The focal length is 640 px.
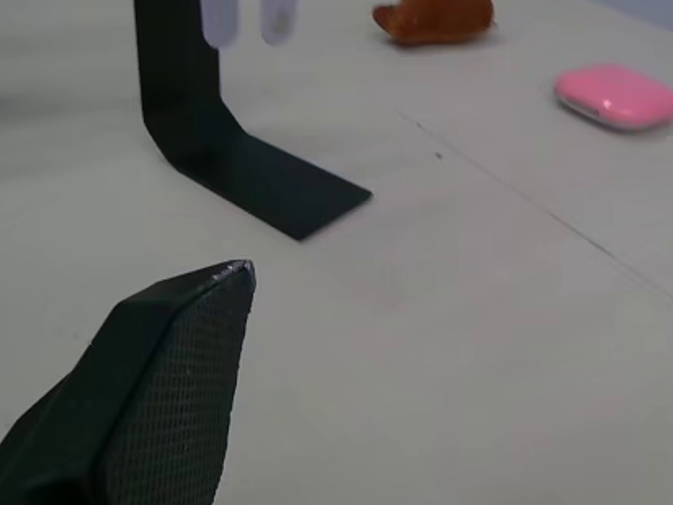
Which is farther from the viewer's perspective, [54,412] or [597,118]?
[597,118]

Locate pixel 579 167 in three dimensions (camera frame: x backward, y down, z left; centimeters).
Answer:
(-36.9, -5.0, -14.5)

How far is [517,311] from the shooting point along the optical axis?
265 mm

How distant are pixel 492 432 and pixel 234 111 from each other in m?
0.258

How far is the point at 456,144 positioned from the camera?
38.2 cm

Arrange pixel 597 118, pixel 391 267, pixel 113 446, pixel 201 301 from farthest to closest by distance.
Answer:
pixel 597 118
pixel 391 267
pixel 201 301
pixel 113 446

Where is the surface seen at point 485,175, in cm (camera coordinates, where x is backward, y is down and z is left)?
(-35.4, -4.3, -8.4)

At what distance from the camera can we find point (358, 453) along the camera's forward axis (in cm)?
20.6

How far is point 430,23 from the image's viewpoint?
50.5 centimetres

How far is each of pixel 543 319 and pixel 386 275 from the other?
6.9cm

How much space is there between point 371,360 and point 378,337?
0.012 m

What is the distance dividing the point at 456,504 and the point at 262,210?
0.541ft

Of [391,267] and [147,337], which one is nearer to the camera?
[147,337]

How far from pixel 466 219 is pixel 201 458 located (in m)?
0.253

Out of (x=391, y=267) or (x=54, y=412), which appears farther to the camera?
(x=391, y=267)

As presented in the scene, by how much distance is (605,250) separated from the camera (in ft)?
0.997

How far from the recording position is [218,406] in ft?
0.286

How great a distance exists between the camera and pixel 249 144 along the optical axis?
14.00 inches

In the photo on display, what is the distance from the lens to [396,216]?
1.040 feet

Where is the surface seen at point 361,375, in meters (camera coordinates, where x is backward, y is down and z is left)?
(-0.234, 0.044, -0.010)

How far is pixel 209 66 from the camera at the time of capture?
340mm

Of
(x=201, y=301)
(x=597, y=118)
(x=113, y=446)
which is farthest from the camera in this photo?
(x=597, y=118)

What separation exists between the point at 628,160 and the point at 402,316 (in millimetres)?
213
